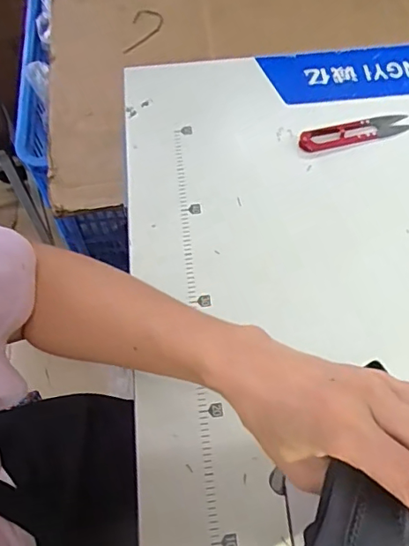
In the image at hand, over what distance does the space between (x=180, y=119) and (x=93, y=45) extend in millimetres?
339

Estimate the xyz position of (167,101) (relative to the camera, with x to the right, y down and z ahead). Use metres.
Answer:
(-0.039, -0.180, 0.590)

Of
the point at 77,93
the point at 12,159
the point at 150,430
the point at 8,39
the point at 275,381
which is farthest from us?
the point at 8,39

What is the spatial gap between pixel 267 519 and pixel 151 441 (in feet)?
0.353

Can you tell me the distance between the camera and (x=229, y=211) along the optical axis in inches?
20.76

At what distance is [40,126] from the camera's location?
2.859 feet

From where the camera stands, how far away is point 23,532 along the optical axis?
48.7 centimetres

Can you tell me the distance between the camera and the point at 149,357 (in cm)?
33.8

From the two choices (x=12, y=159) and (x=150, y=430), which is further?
(x=12, y=159)

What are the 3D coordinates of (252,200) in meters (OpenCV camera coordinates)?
(0.047, -0.069, 0.528)

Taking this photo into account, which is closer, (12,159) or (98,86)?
(98,86)

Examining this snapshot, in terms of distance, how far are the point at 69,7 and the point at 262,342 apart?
75.1 cm

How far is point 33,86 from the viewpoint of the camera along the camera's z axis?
849 mm

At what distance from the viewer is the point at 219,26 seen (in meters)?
0.949

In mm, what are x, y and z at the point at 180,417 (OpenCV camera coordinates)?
(-20, 118, 425)

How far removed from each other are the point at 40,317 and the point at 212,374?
0.467ft

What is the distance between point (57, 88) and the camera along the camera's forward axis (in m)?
0.794

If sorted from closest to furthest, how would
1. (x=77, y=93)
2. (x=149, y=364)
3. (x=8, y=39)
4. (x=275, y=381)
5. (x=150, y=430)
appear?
1. (x=275, y=381)
2. (x=149, y=364)
3. (x=150, y=430)
4. (x=77, y=93)
5. (x=8, y=39)

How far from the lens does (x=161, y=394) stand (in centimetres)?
43.5

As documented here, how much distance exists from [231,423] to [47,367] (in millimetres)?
905

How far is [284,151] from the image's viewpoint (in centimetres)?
55.7

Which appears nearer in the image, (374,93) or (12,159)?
(374,93)

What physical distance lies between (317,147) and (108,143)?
31.0 centimetres
